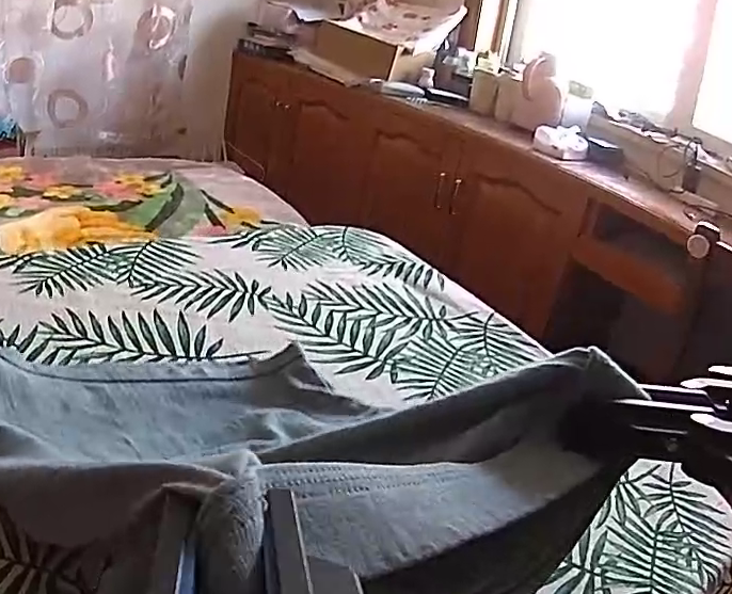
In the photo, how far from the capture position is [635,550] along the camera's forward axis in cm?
33.3

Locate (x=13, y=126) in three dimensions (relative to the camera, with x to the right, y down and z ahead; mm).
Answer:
(-1098, -574, 1854)

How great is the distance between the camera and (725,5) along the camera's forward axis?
1.500 m

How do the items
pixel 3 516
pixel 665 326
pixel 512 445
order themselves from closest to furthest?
pixel 512 445, pixel 3 516, pixel 665 326

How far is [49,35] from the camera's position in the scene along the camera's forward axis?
1.864 m

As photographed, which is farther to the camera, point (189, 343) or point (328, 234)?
point (328, 234)

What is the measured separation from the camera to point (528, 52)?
2.024 meters

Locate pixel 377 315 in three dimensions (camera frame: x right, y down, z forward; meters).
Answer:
(0.009, 0.014, 0.504)

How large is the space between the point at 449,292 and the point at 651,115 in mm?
1526

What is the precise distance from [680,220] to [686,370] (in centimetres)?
54.9

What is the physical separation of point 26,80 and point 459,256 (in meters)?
1.471

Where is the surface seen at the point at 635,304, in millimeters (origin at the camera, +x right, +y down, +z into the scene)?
(649, 7, 1492)

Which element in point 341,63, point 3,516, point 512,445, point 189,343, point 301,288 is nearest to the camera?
point 512,445

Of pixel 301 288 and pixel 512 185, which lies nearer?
pixel 301 288

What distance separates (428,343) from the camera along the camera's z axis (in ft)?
1.588

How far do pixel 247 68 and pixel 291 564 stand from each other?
2.374 metres

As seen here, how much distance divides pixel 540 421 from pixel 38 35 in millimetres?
2171

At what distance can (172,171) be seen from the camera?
61.33 inches

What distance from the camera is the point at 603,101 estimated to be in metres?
1.864

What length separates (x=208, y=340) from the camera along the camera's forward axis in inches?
16.38

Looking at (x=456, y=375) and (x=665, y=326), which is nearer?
(x=456, y=375)

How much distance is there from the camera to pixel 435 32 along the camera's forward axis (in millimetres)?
1967

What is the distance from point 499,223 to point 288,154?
0.858 metres
